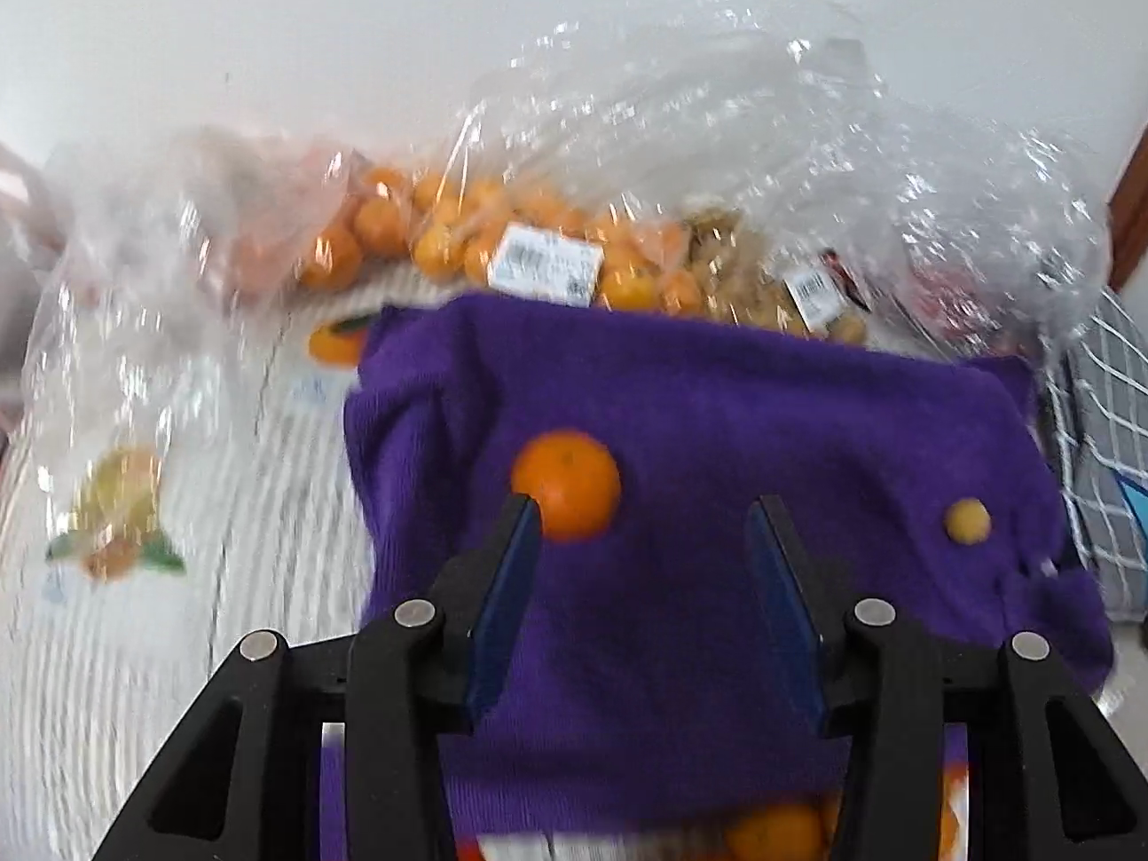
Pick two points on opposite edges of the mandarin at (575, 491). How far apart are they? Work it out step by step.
Physical size ≈ 4.2 cm
Endpoints: (537, 438), (603, 530)
Size in pixels = √((603 - 537)² + (530 - 438)²) = 113 px
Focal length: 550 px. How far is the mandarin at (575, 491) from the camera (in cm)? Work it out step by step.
Depth = focal length · physical size / size in pixels = 550 · 4.2 / 113 = 20.4 cm
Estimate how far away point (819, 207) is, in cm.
32.1
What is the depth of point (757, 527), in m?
0.104
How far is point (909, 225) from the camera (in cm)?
33.3
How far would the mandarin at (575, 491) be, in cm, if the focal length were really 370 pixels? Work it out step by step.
Depth = focal length · physical size / size in pixels = 370 · 4.2 / 113 = 13.8 cm
